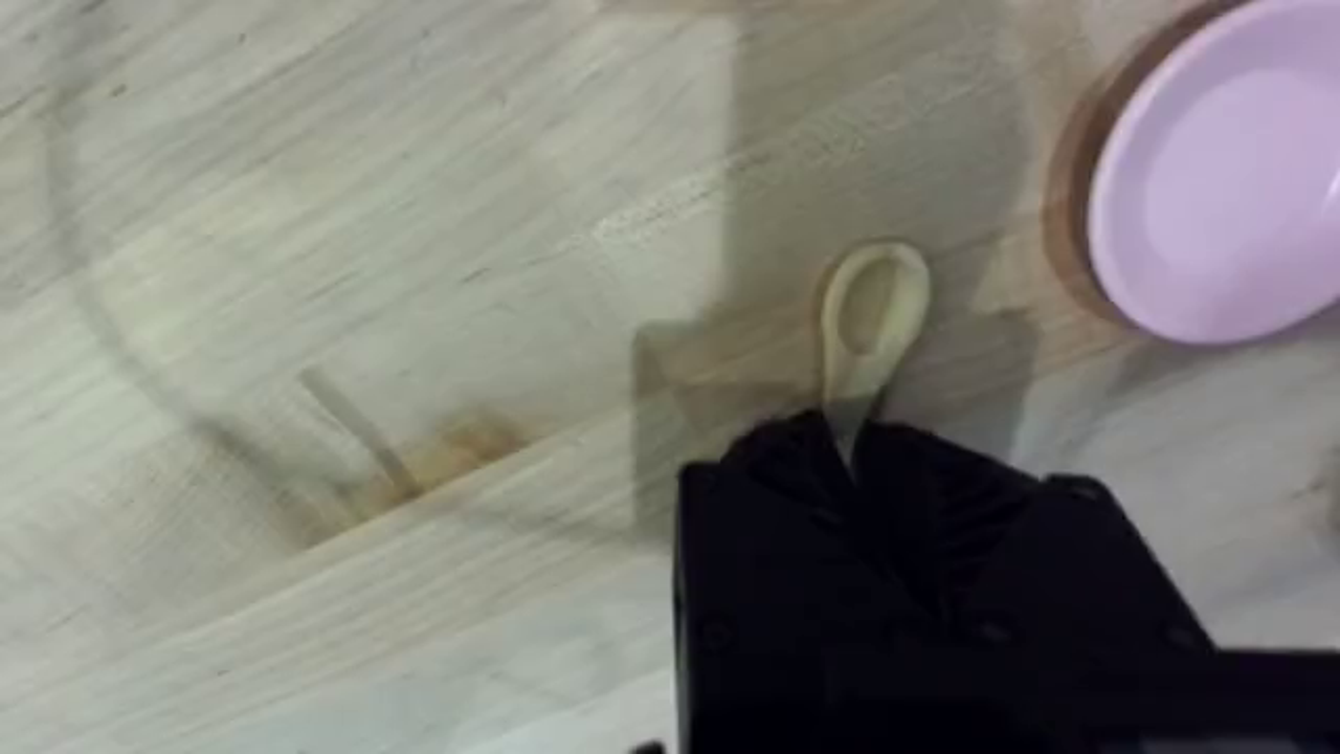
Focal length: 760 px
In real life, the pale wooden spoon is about 46 millimeters long.
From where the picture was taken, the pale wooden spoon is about 197 millimeters away.
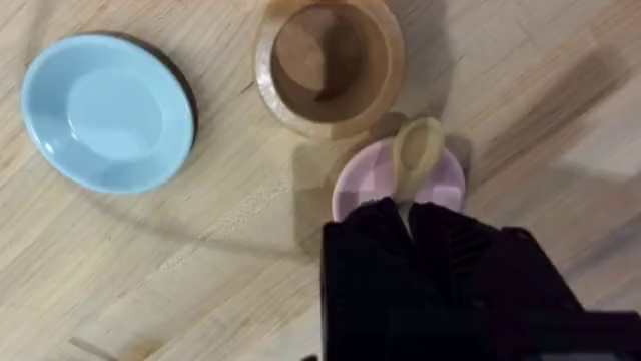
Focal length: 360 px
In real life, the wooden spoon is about 42 millimeters long.
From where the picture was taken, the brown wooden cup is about 185 millimeters away.
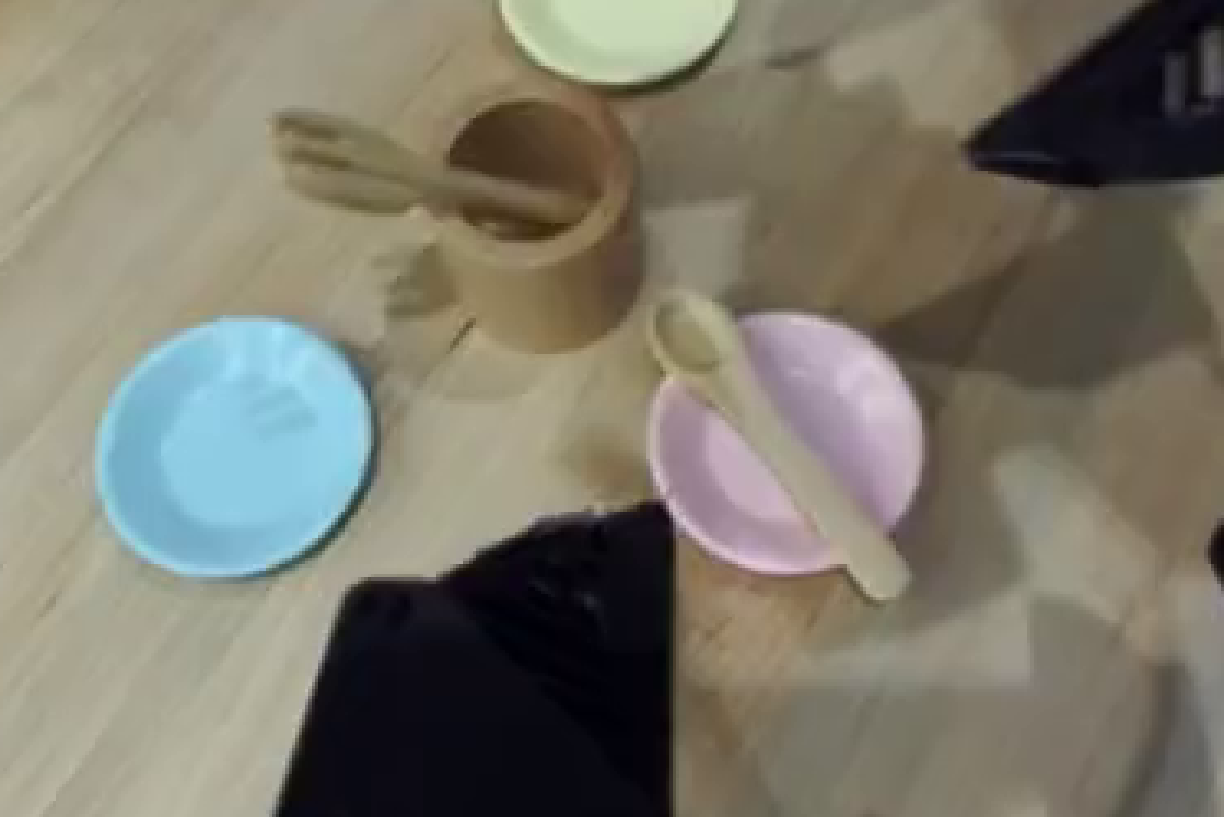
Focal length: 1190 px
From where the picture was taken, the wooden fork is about 292 millimeters away.
